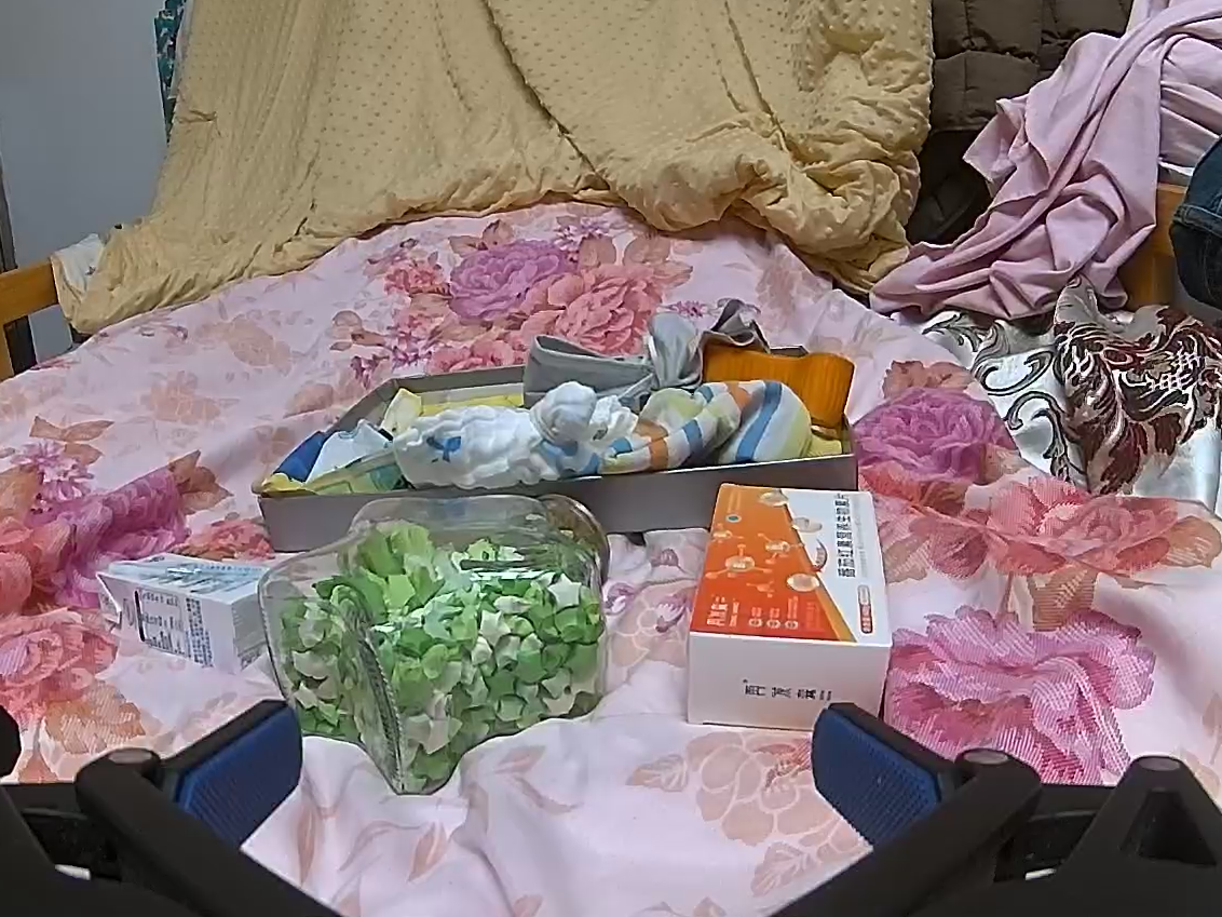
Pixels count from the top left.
The orange-and-white box at pixel (787,605) measures 7.4 cm across.
In the comparison between the tan quilt at pixel (550,16) and the pink garment at pixel (1122,135), the closer to the camera is the pink garment.
distance from the soft cloths at pixel (550,427) to the orange-and-white box at pixel (787,605) is roughly 15.8 cm
The segment joining the tan quilt at pixel (550,16) and the pink garment at pixel (1122,135) has a length of 76.4 cm.
Seen from the camera, of the orange-and-white box at pixel (787,605) and the soft cloths at pixel (550,427) the further one is the soft cloths.
